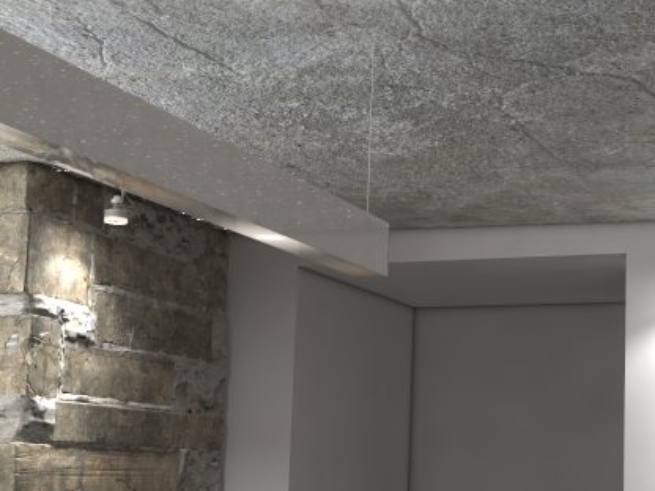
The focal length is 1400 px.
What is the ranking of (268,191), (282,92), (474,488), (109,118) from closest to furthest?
(109,118) < (268,191) < (282,92) < (474,488)

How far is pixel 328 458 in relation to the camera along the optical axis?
18.7ft

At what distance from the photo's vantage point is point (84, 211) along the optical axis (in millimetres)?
4621

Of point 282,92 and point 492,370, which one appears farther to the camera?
point 492,370

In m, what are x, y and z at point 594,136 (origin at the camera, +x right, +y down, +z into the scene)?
(0.72, -0.30, 3.78)

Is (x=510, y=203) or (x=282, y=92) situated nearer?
(x=282, y=92)

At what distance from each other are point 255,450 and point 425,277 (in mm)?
996

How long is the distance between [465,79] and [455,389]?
11.4ft

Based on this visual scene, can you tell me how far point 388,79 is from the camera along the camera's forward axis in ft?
10.9

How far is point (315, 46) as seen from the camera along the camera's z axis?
3.08 meters

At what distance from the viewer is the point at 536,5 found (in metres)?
2.75

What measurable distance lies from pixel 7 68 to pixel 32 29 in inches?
55.2

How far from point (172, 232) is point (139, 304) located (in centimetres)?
34

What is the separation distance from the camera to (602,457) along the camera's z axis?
6251mm

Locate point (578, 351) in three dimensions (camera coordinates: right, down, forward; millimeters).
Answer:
(1155, 489, 6374)

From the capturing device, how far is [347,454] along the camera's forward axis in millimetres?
5898

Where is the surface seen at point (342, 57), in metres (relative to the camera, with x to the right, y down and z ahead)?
(0.03, -0.42, 3.15)

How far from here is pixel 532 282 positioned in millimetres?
5775

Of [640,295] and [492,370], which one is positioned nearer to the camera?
[640,295]

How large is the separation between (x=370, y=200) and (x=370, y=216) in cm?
203

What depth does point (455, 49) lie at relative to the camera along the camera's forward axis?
3061 millimetres

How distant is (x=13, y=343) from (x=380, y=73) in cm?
168

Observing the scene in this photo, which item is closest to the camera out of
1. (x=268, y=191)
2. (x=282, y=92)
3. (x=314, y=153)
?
(x=268, y=191)
